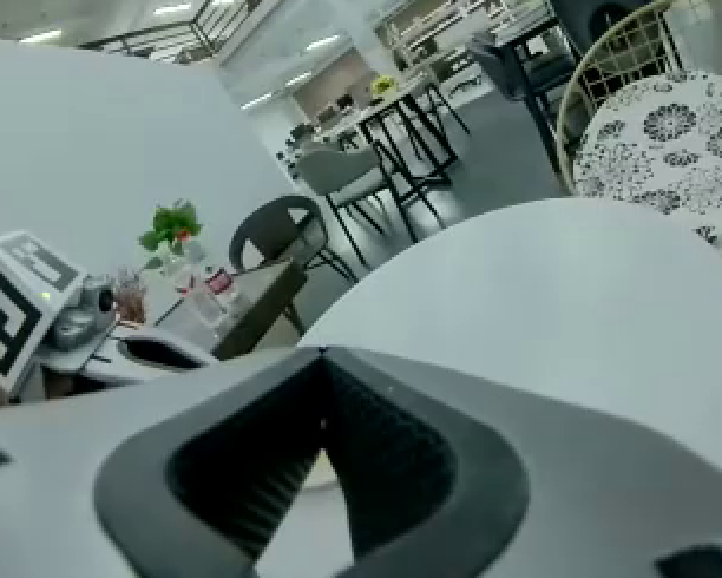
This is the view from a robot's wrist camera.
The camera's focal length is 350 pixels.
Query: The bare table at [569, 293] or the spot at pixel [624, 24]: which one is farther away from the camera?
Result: Farther: the spot at pixel [624, 24]
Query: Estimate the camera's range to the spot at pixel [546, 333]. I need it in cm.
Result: I'd say 31.3 centimeters.
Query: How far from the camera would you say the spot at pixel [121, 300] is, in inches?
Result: Close to 35.3 inches.
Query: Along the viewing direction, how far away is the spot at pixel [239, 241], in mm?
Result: About 1963 millimeters.
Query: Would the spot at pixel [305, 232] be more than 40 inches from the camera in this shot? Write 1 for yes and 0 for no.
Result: 1
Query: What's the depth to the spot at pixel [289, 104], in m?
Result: 4.927 meters, roughly.
